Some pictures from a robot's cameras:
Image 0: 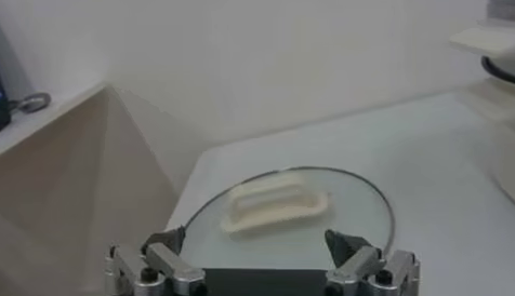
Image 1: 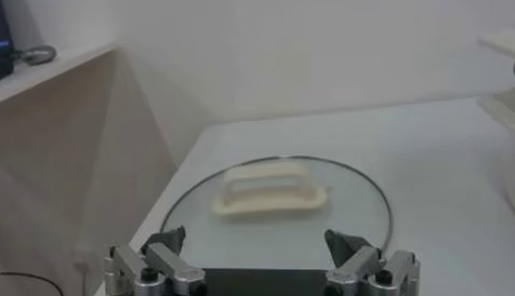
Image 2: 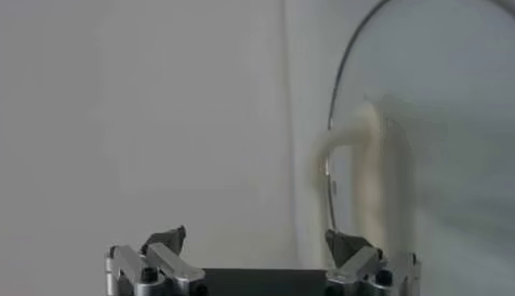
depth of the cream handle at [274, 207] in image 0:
44 centimeters
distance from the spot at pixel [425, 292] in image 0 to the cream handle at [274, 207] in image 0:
18 centimeters
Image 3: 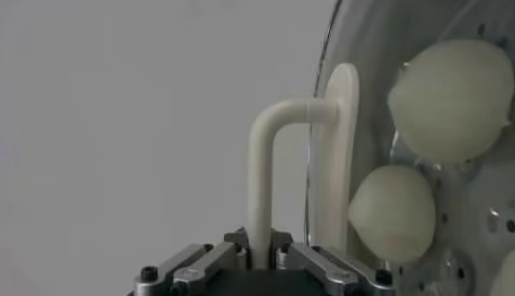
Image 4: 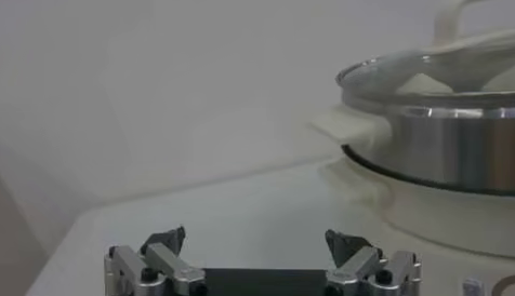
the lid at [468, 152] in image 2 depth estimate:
19 centimeters
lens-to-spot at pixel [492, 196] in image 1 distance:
41 centimeters
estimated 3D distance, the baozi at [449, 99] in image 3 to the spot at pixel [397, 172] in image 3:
7 centimeters
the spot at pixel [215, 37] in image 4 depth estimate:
64 centimeters
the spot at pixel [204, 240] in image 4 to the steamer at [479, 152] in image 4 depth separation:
27 centimeters
